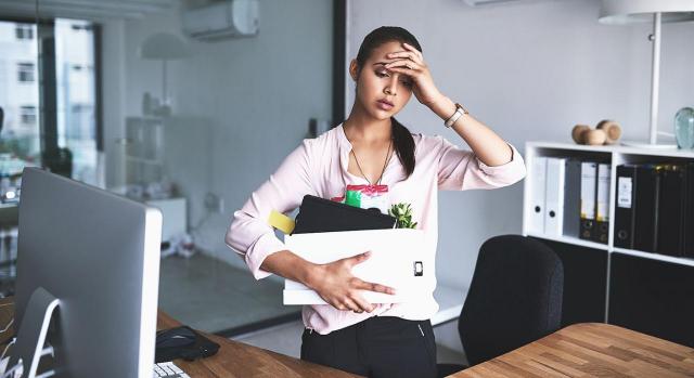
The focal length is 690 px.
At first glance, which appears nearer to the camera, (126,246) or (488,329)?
(126,246)

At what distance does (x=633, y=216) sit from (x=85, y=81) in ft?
8.03

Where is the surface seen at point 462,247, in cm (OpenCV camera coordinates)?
(62, 32, 374)

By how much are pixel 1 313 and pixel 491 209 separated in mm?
2353

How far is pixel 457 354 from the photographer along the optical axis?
3.77 meters

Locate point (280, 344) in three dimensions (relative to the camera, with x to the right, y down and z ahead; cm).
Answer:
(-37, 87, 388)

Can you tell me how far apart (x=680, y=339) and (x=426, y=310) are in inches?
52.3

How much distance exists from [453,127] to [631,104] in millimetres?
1623

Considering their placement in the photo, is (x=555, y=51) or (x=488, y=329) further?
(x=555, y=51)

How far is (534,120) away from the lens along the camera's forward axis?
330 cm

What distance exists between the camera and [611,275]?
8.91 ft

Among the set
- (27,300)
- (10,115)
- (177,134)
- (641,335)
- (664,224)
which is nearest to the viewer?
(27,300)

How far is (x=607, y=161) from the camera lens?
2.75m

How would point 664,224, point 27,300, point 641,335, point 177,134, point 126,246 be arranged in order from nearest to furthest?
point 126,246 < point 27,300 < point 641,335 < point 664,224 < point 177,134

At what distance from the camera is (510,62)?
339 cm

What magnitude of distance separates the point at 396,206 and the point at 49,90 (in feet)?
7.12

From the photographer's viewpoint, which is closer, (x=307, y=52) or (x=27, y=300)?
(x=27, y=300)

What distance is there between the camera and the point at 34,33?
306cm

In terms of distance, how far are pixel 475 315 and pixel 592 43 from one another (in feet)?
4.97

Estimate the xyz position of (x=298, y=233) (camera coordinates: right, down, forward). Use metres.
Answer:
(-0.11, 0.10, 1.60)

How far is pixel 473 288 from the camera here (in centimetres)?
223

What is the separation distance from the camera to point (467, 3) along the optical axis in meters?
3.51

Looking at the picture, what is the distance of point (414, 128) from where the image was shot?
3.93 metres
